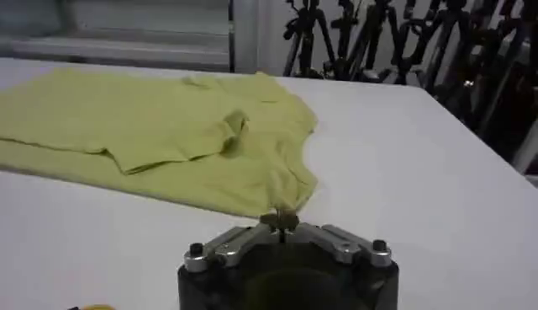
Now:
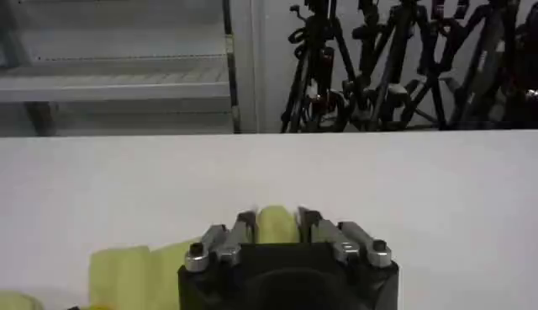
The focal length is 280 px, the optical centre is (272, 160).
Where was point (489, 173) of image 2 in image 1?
[353, 97]
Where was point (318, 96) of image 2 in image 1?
[300, 72]
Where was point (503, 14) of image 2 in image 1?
[458, 19]
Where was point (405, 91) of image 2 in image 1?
[378, 77]
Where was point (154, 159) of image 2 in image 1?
[167, 78]
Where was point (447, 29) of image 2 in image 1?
[419, 28]
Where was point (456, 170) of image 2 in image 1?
[336, 95]
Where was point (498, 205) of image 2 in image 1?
[343, 107]
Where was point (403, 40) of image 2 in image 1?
[376, 34]
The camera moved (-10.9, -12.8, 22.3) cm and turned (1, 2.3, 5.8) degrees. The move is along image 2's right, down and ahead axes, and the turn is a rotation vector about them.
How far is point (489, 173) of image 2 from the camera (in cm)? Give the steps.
Match in image 1: (353, 97)
Lens distortion: small
Without the rotation = (353, 97) rotated by (-1, -2.3, -5.8) degrees = (334, 96)
Disparity in x = 334 - 489 = -155 px
Pixels from centre = 334 - 272 = 62 px
Depth = (focal length × move right - pixels from centre × move ahead) / disparity = (280 × (-10.9) - 62 × 22.3) / (-155) = (-3052 - 1382.6) / (-155) = -4434.6 / (-155) = 28.6 cm
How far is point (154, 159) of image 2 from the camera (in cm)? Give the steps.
Match in image 1: (167, 78)
Lens distortion: small
Without the rotation = (167, 78) rotated by (-1, -2.3, -5.8) degrees = (147, 94)
Disparity in y = 94 - 159 = -65 px
Pixels from centre = 94 - 160 = -66 px
Depth = (focal length × move down - pixels from centre × move ahead) / disparity = (280 × (-12.8) - (-66) × 22.3) / (-65) = (-3584 - (-1471.8)) / (-65) = -2112.2 / (-65) = 32.5 cm
